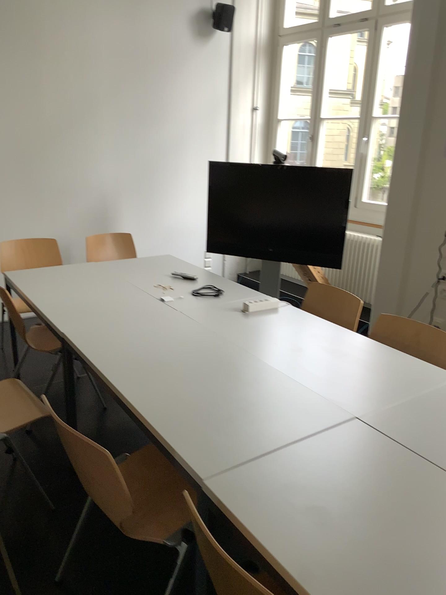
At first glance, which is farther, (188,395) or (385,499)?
(188,395)

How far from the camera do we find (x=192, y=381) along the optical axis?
1822mm

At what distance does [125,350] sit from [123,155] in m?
2.99

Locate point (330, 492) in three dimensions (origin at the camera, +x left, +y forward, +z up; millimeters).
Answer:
(-276, 1265, -516)

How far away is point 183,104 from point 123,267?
2.23m

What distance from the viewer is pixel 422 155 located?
11.3 feet

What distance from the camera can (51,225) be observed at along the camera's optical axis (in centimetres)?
436

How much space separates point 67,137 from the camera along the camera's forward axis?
14.0 ft

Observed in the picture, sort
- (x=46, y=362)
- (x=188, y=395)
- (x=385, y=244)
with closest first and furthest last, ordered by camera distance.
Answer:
(x=188, y=395), (x=46, y=362), (x=385, y=244)

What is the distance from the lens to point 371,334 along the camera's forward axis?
2.40m

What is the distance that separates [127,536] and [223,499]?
2.35 feet

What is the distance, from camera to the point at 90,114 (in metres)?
4.32

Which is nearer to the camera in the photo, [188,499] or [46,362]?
[188,499]

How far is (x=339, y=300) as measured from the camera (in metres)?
2.73

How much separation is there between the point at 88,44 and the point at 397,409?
3.91 m

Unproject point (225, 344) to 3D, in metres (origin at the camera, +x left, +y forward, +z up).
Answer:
(-0.01, 2.17, -0.23)

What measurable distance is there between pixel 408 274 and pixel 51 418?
2.75 metres

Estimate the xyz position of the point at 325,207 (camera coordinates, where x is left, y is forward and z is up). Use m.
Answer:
(-0.87, 4.19, 0.71)

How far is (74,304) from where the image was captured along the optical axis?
2.57 meters

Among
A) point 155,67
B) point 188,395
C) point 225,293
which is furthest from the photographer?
point 155,67

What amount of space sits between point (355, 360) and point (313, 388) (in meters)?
0.35

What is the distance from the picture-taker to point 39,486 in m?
2.24

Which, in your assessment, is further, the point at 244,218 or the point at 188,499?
the point at 244,218
